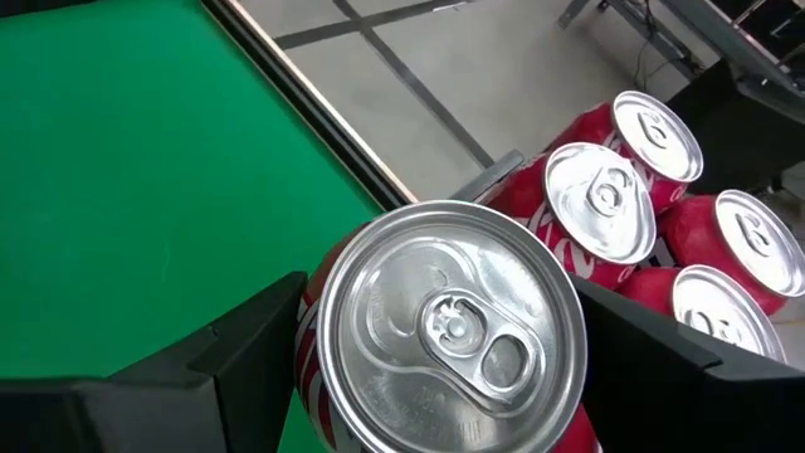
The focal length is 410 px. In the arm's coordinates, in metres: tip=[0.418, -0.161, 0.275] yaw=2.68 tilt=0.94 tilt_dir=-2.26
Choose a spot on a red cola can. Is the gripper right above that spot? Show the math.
Red cola can: pixel (449, 330)
Spot straight below the gripper: (440, 293)
Offset right in the picture ~ -0.009 m, after correcting for the viewing angle (in raw pixels, the point is right of the landing spot)
Offset up in the picture ~ -0.018 m
Picture right, in the arm's axes = (cos(yaw), sin(yaw)) = (cos(2.68), sin(2.68)) = (-0.895, 0.445)
Picture up, in the arm's axes = (-sin(yaw), cos(yaw)) = (-0.445, -0.895)
Move = offset right * picture right + offset up * picture up = -0.009 * (-0.895, 0.445) + (-0.018) * (-0.445, -0.895) = (0.016, 0.012) m
New position = tip + move = (0.418, -0.161) + (0.016, 0.012) = (0.434, -0.149) m
Length of the move = sqrt(0.016**2 + 0.012**2) = 0.02000 m
Lined up (within 0.02 m)? 0.02000 >= 0.02, so no
